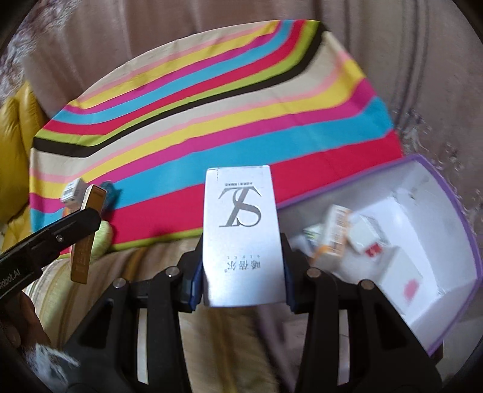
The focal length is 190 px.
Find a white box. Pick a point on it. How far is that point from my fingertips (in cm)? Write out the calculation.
Where the fingertips would meet: pixel (245, 240), depth: about 12.9 cm
White box: pixel (242, 247), depth: about 8.9 cm
Ahead = object depth - fingertip depth = 8.9 - 12.9 = -4.0 cm
Right of the fingertips: about -0.2 cm
Down from the fingertips: about -0.8 cm
Straight-line distance = sqrt(ahead^2 + right^2 + down^2) = sqrt((-4.0)^2 + (-0.2)^2 + (-0.8)^2) = 4.1 cm
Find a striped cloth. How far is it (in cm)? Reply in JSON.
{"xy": [275, 93], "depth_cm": 35.5}
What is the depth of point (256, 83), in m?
0.397
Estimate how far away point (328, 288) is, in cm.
6.3
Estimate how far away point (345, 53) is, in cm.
24.9
